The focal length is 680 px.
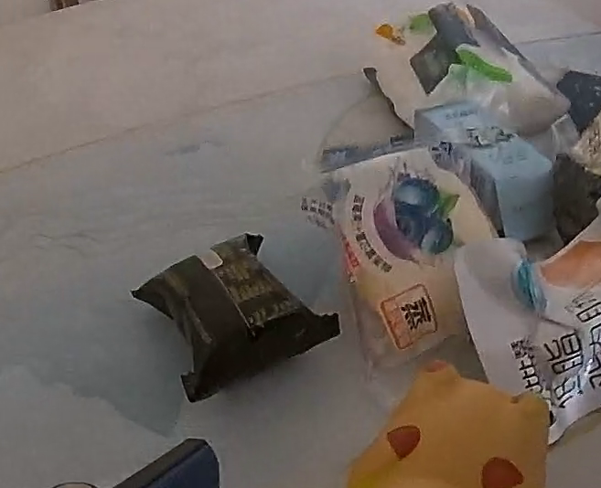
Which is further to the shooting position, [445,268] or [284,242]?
[284,242]

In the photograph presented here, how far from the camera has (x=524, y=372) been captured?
20.6 cm

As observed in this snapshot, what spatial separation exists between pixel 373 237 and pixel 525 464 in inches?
4.20

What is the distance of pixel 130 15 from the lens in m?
0.58

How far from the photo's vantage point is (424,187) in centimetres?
24.6

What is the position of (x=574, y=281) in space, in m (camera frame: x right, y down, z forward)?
(0.096, 0.013, 0.227)

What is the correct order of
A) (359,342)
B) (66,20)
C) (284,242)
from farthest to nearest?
(66,20), (284,242), (359,342)

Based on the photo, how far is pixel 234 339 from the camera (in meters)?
0.23

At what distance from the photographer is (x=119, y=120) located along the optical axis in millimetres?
420

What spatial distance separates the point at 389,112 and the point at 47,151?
208 mm

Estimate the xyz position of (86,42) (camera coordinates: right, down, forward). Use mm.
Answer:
(-184, -167, 540)

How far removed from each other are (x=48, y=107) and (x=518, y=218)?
0.33m

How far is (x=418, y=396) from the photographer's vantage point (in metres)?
0.17

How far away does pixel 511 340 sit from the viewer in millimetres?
211

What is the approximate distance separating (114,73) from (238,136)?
0.509 ft

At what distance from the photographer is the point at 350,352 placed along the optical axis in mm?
249

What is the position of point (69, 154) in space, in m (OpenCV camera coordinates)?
(-0.138, -0.053, 0.390)

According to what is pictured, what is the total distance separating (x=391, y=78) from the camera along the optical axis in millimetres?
393

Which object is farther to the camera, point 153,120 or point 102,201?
point 153,120

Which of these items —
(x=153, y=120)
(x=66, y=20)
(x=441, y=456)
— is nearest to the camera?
(x=441, y=456)

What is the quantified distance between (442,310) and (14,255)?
0.699ft

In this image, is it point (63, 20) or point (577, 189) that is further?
point (63, 20)

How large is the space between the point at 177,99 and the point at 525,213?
0.25 m
